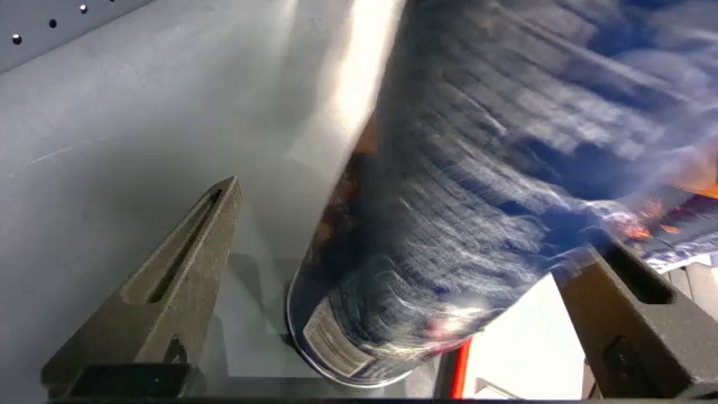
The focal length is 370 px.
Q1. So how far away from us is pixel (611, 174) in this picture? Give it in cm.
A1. 6.2 cm

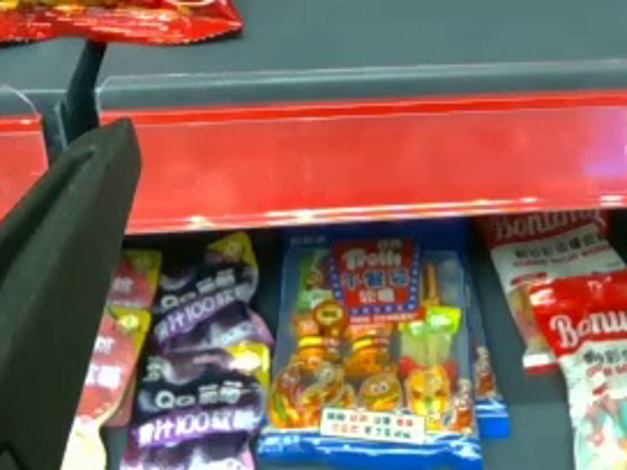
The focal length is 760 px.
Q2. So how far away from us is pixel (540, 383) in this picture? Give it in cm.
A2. 59.6 cm

